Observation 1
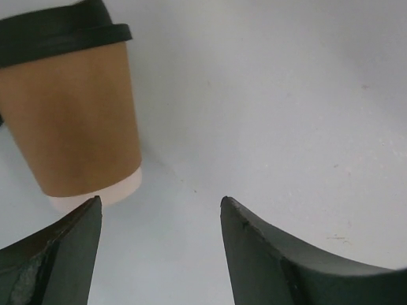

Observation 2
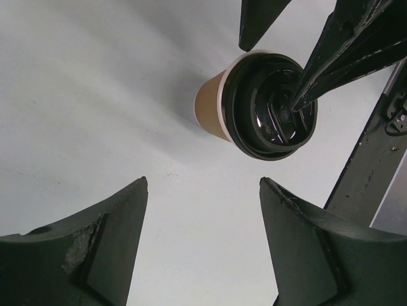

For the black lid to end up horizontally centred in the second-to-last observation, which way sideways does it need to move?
Right.
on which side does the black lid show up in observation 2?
Right.
